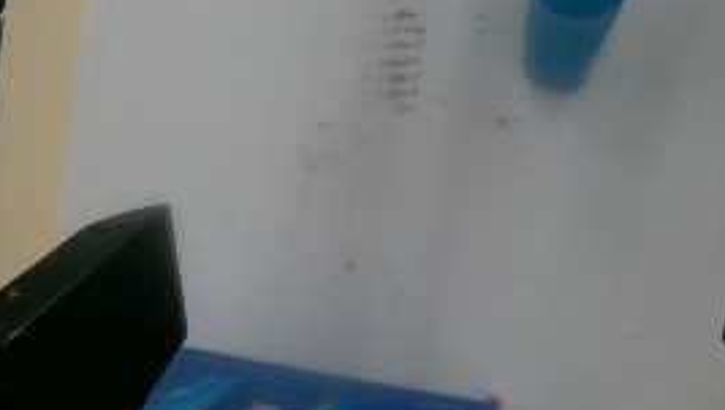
Q1. Quick one: the spot at (137, 4) or the spot at (433, 302), which is farther out from the camera? Tell me briefly.
A1. the spot at (137, 4)

Q2. From the viewpoint of this shot, is the spot at (232, 93) under 80 cm away? (Y/N)
A2. Y

Q3. Given 70 cm, is the spot at (362, 281) nearer the camera than that? (Y/N)
A3. Y

Q4. In the actual world, the spot at (400, 12) is how far from the spot at (224, 340), in cm? A rough figure will do. Tell me briefly.
A4. Somewhere around 27 cm.

Q5. Guess how far the spot at (400, 12) is from the lens. (in cm) A rough figure will do. Tell me briefly.
A5. The spot at (400, 12) sits about 42 cm away.

Q6. Let me know whether the spot at (224, 340) is farther from the camera than 20 cm. (Y/N)
A6. Y

Q7. depth of the spot at (471, 39)
(in cm) A rough figure will do. Tell me briefly.
A7. Close to 40 cm.

